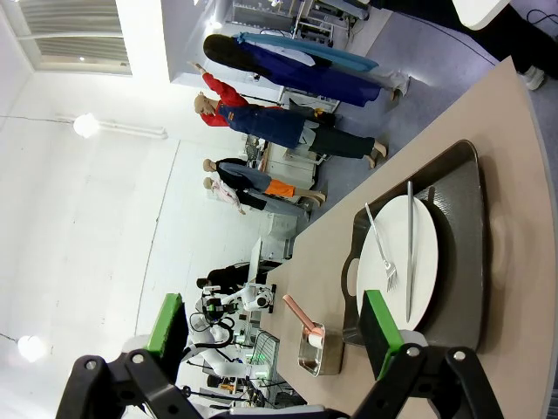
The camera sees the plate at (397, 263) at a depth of 0.5 m.
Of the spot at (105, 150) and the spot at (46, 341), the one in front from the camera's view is the spot at (46, 341).
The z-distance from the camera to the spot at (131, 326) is 4.1 m.
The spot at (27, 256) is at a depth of 3.7 m.
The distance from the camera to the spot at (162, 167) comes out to 4.9 m.
